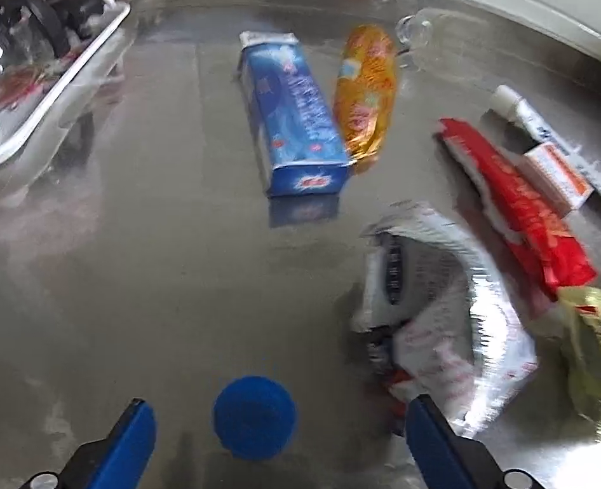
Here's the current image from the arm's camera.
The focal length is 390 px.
Input: depth of the spot at pixel x=449, y=464
[cm]
Output: around 7.7 cm
Input: Tell me the distance between the camera and the spot at pixel x=440, y=354. [cm]
Output: around 11.8 cm
Input: Range to the spot at pixel x=299, y=339 (cm)?
Output: around 16.3 cm
Input: Which of these two is further from the camera: the spot at pixel x=508, y=292, the spot at pixel x=143, y=75?
Output: the spot at pixel x=143, y=75
Input: Compare the depth of the spot at pixel x=150, y=56 and the spot at pixel x=114, y=306; which is closer to the camera?
Output: the spot at pixel x=114, y=306
Input: Find the distance between the spot at pixel x=114, y=306 and the spot at pixel x=449, y=464. [cm]
Output: around 15.0 cm
Input: How far is the spot at pixel x=508, y=292 away from the spot at pixel x=440, y=354 (cm)?
Output: around 9.9 cm
